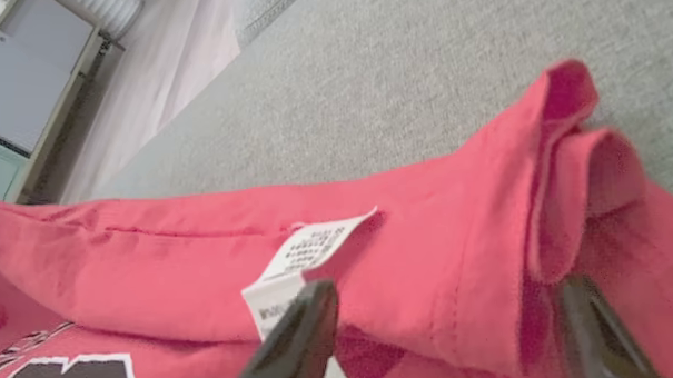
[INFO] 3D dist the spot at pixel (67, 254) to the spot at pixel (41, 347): 3.9 cm
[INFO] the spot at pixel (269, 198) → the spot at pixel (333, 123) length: 5.5 cm
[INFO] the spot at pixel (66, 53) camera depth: 281.5 cm
